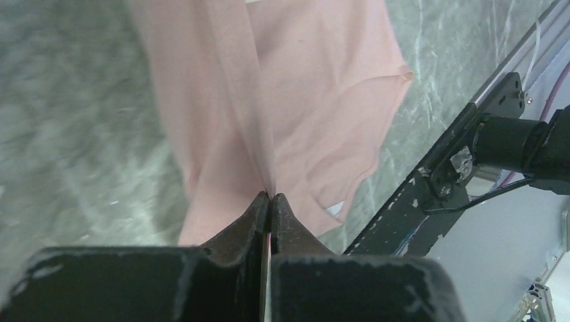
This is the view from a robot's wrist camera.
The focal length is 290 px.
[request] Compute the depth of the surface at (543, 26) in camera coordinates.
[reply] 0.404 m
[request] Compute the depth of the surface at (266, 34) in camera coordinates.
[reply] 0.219 m
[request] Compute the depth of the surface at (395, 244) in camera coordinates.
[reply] 0.353 m
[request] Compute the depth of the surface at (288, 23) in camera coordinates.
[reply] 0.224 m
